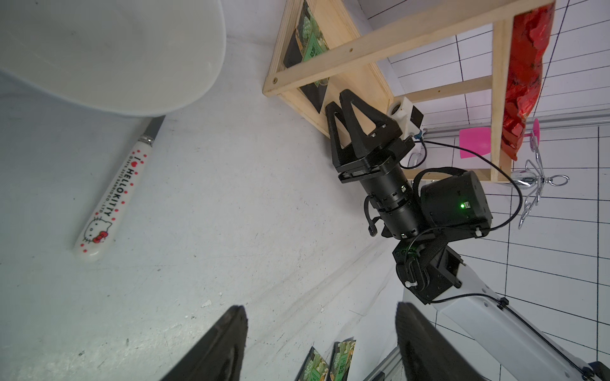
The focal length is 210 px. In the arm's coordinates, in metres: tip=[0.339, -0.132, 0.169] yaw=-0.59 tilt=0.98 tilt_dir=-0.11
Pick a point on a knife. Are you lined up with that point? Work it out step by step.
Knife: at (112, 198)
Going straight down, the gripper lands at: (177, 245)
Error right in the image: about -0.041 m
Error up in the image: about 0.043 m
Image right, in the arm's axes = (cos(yaw), sin(yaw)) = (cos(-0.59), sin(-0.59)) = (0.831, -0.556)
Image up, in the arm's axes = (-sin(yaw), cos(yaw)) = (0.556, 0.831)
Move = error right * image right + error up * image up = -0.041 * (0.831, -0.556) + 0.043 * (0.556, 0.831) = (-0.010, 0.059) m
New position = tip + move = (0.339, -0.132) + (-0.010, 0.059) = (0.329, -0.073) m
Distance to move = sqrt((-0.010)^2 + 0.059^2) = 0.060 m
Lined up (within 0.02 m)? 0.060 >= 0.02, so no
